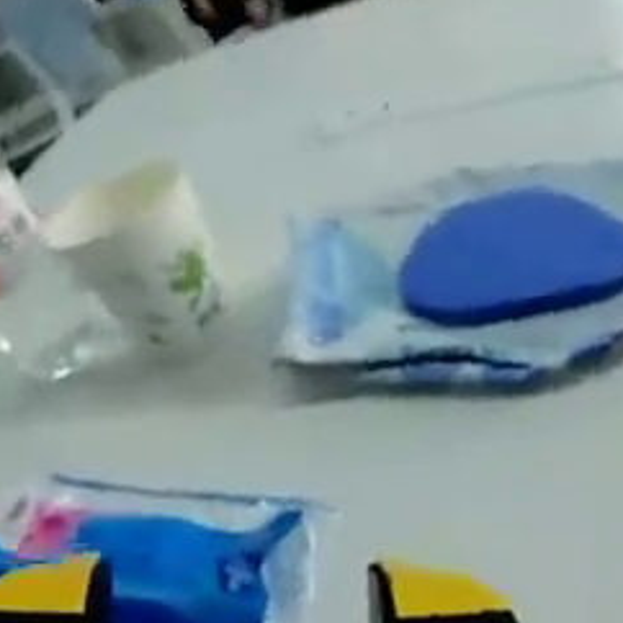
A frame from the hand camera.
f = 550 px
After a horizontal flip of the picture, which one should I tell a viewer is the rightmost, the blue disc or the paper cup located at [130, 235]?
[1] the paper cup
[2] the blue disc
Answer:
1
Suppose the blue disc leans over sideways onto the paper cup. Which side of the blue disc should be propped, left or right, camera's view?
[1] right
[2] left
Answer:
2
